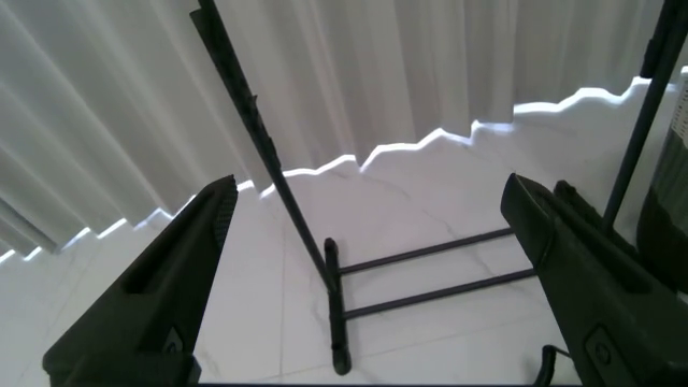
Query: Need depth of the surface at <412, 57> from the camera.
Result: 1198 millimeters.
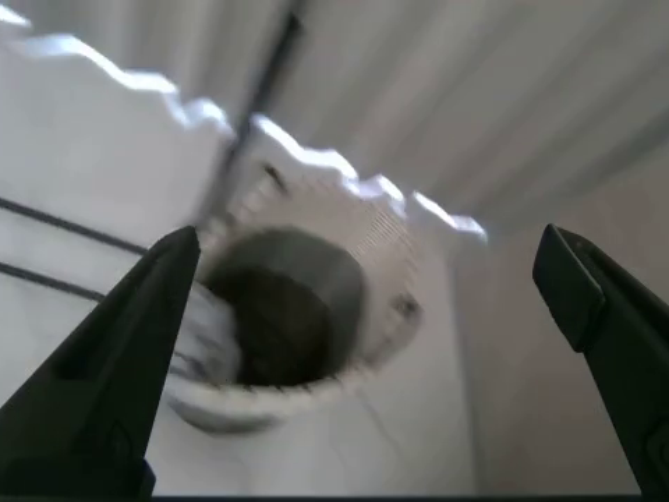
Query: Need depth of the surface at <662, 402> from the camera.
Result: 128 millimeters.
